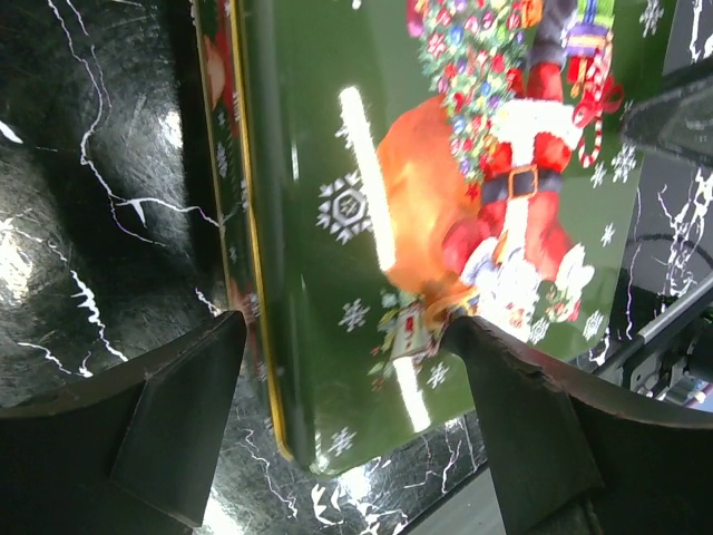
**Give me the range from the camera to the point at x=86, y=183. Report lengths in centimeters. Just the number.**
14.0

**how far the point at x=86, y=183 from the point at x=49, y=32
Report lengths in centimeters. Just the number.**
4.3

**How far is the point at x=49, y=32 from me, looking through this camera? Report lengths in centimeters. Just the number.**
12.4

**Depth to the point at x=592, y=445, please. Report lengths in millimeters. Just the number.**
70

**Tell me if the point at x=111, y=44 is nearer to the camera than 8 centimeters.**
No

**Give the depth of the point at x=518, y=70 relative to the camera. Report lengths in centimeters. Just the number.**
13.2

